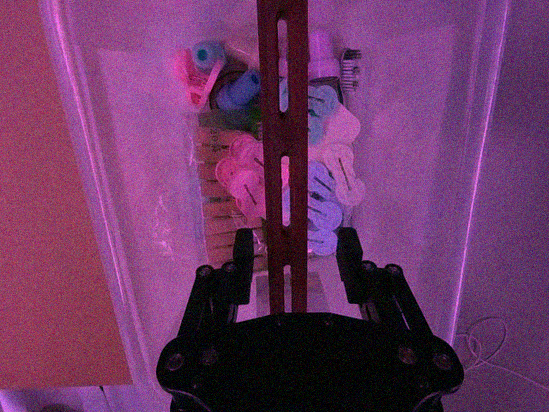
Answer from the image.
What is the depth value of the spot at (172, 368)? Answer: It's about 0.106 meters away.
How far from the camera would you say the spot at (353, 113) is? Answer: 0.290 meters from the camera.
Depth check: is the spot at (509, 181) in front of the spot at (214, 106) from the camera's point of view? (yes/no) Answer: no
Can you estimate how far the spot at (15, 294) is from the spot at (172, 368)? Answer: That's roughly 0.415 meters.
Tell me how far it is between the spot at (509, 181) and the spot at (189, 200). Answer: ~0.941 meters
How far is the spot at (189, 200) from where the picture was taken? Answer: Close to 0.298 meters.
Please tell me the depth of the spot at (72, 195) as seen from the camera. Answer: Depth: 0.364 meters.
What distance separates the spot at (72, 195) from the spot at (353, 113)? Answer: ~0.305 meters
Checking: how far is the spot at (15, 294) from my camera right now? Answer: Depth: 0.406 meters.
